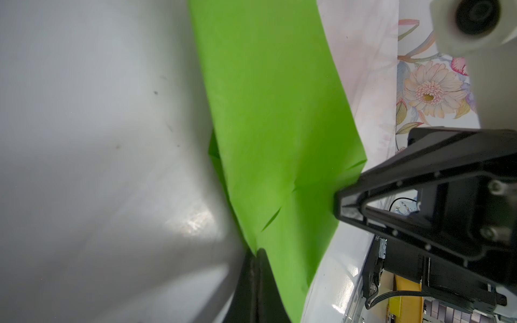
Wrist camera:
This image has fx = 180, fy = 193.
If the gripper were to line up with the paper at (279, 112), would it shift left or right? Right
How far above or below the gripper's pointing line is the paper at (279, 112) in the wrist camera image, in inches? Up 2.7 inches
How far is the paper at (279, 112) beyond where the jaws currently end, along the gripper axis, in inches? 0.8 inches
